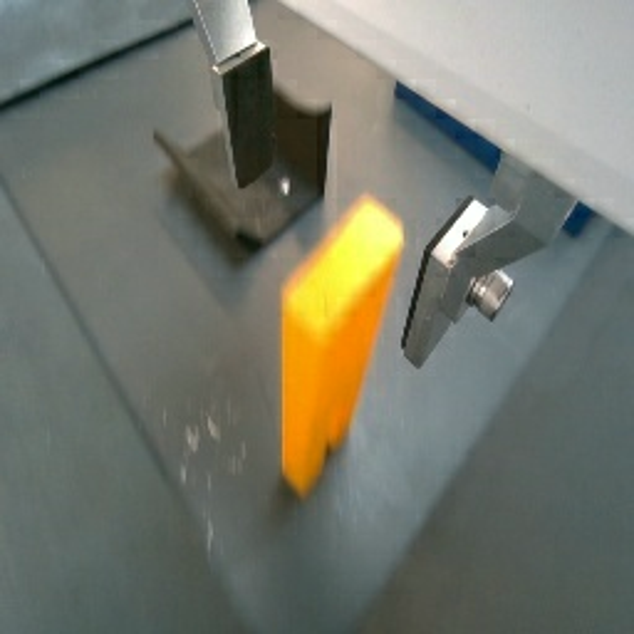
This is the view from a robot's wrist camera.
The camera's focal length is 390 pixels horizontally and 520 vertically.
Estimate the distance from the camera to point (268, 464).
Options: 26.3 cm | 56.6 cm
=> 26.3 cm
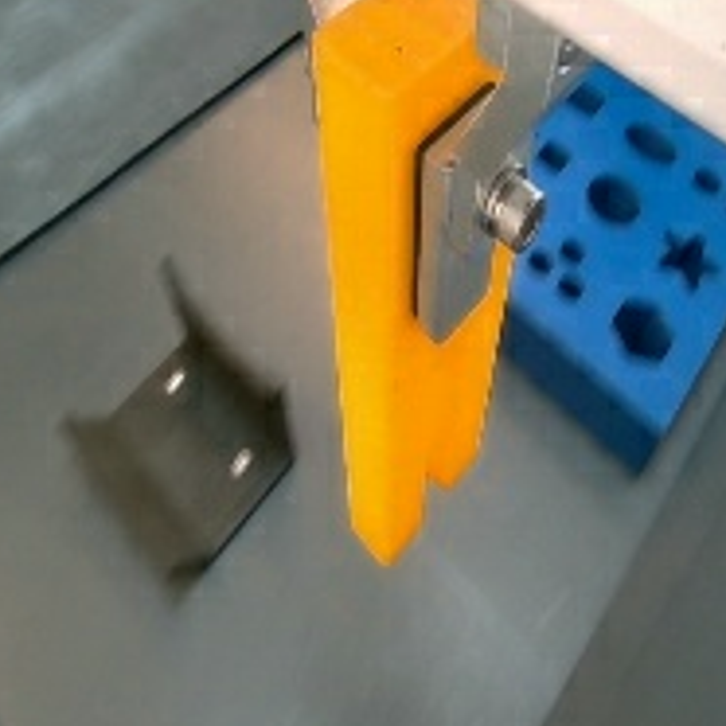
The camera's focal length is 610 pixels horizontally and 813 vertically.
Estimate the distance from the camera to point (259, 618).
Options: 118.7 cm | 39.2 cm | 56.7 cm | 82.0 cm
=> 39.2 cm
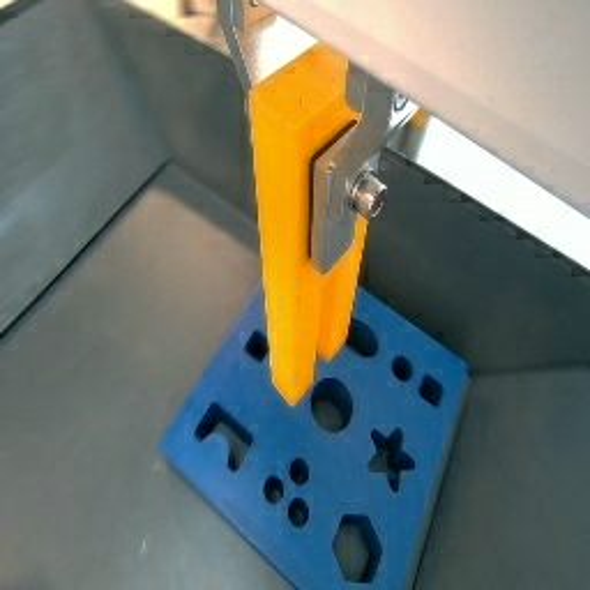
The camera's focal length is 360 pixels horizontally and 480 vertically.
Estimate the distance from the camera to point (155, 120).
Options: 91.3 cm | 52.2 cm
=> 52.2 cm
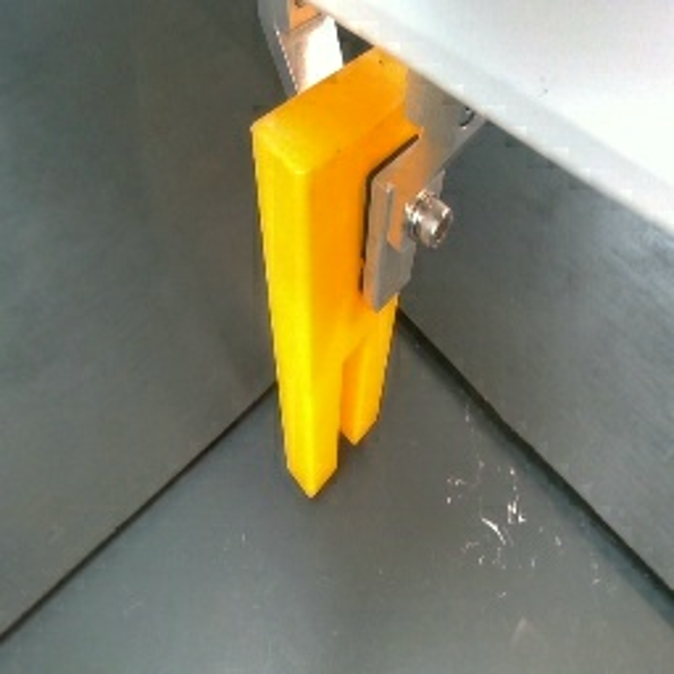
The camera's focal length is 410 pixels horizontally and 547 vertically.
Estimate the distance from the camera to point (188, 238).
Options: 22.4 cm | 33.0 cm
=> 22.4 cm
